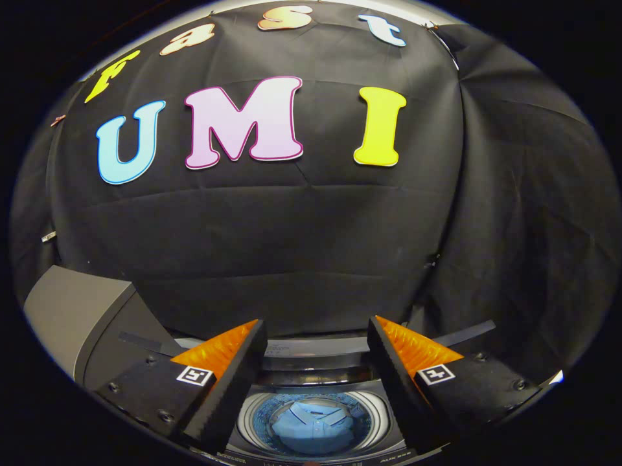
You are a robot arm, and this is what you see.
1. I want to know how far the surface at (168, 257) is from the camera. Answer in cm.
Depth: 66.9 cm.
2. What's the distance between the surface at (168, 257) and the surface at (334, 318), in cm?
Straight line: 76.6 cm.
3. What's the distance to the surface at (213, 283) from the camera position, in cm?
Around 74.0 cm.
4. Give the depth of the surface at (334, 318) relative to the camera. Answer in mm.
Close to 892 mm.
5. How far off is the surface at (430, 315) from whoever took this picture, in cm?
The camera is 81.9 cm from the surface at (430, 315).
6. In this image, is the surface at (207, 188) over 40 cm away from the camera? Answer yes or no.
yes
